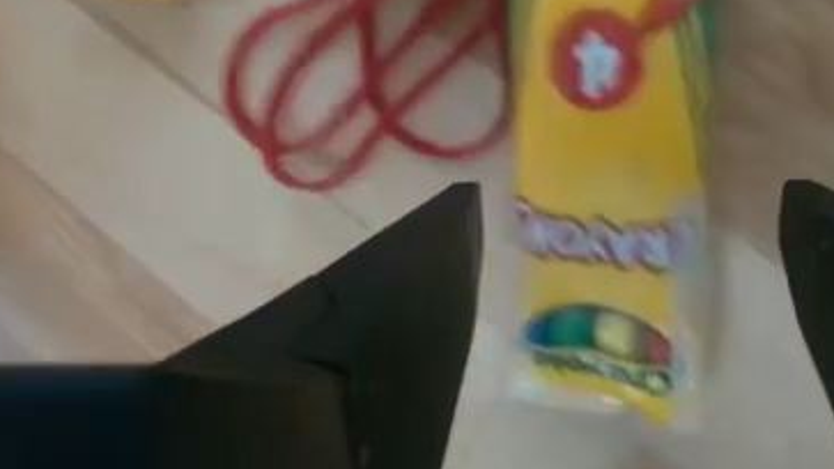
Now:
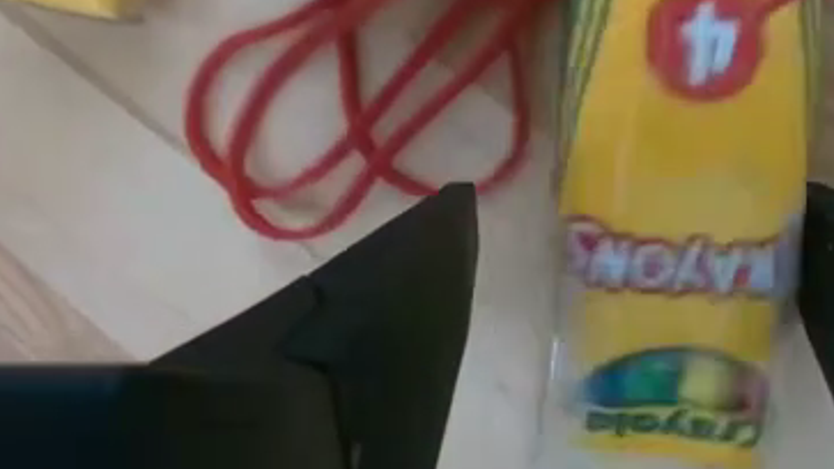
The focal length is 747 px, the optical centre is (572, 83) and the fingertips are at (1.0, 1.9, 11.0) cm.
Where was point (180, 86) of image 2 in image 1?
[217, 57]
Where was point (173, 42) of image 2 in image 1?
[211, 19]
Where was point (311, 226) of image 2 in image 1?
[330, 176]
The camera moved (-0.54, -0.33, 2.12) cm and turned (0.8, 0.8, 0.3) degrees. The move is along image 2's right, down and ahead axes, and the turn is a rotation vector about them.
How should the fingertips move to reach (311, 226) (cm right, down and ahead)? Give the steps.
Match in image 1: (330, 176)
Lens distortion: small
With the camera's turn undone = (330, 176) rotated by (-0.8, -0.8, -0.3) degrees = (318, 188)
Disparity in y = 188 - 226 = -38 px
Pixels from centre = 188 - 83 = 105 px
Depth = (focal length * move down - pixels from centre * move ahead) / disparity = (747 * (-0.33) - 105 * 2.12) / (-38) = (-246.51 - 222.6) / (-38) = -469.11 / (-38) = 12.3 cm
Right of the camera = (x - centre x) * depth / focal length = (311 - 572) * 12.3 / 747 = -4.3 cm
Down from the camera = (y - centre y) * depth / focal length = (226 - 83) * 12.3 / 747 = 2.4 cm
From the fingertips = (right, down, depth) - fingertips = (-4.3, 2.4, 12.3) - (1.0, 1.9, 11.0) = (-5.3, 0.5, 1.3) cm
If I closed now, would that point be between the fingertips? no
